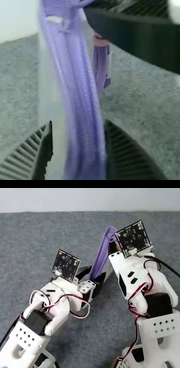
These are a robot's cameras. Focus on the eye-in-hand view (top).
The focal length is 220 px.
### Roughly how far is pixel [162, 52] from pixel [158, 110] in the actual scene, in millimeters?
~333 mm.

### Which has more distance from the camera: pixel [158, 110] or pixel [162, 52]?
Pixel [158, 110].

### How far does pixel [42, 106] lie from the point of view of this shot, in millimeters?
~364 mm.

